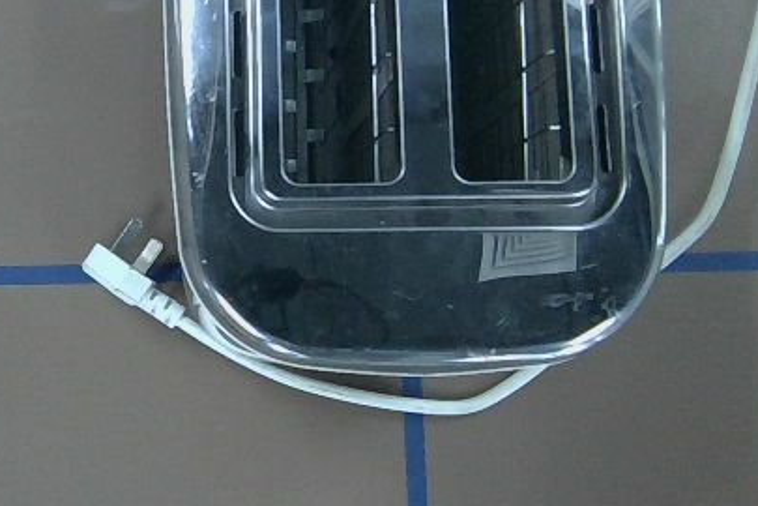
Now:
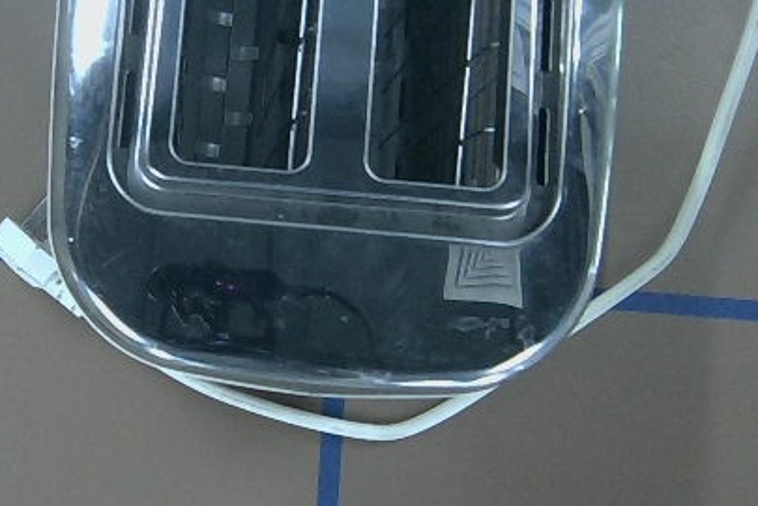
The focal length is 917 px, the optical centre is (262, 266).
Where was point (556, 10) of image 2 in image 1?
[602, 17]
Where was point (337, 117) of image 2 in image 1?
[424, 130]
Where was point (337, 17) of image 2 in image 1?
[414, 43]
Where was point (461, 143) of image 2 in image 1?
[525, 141]
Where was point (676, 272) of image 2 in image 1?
[717, 232]
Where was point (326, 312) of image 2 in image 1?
[432, 301]
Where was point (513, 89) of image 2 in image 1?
[574, 91]
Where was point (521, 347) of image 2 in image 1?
[605, 316]
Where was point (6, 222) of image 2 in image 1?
[97, 247]
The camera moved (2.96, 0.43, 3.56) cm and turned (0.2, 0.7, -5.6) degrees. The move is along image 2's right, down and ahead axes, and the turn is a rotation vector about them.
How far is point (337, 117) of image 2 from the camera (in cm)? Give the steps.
Match in image 1: (424, 130)
Lens distortion: small
Without the rotation = (424, 130) rotated by (-0.2, -0.7, 5.6) degrees = (425, 149)
Parallax in x = 425 - 337 = 88 px
Pixels from centre = 425 - 262 = 163 px
Depth = (focal length * move right - pixels from centre * move ahead) / parallax = (917 * 2.96 - 163 * 3.56) / 88 = (2714.32 - 580.28) / 88 = 2134.04 / 88 = 24.3 cm
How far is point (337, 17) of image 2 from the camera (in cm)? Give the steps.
Match in image 1: (414, 43)
Lens distortion: small
Without the rotation = (414, 43) rotated by (-0.2, -0.7, 5.6) degrees = (423, 62)
Parallax in x = 423 - 337 = 86 px
Pixels from centre = 423 - 262 = 161 px
Depth = (focal length * move right - pixels from centre * move ahead) / parallax = (917 * 2.96 - 161 * 3.56) / 86 = (2714.32 - 573.16) / 86 = 2141.16 / 86 = 24.9 cm
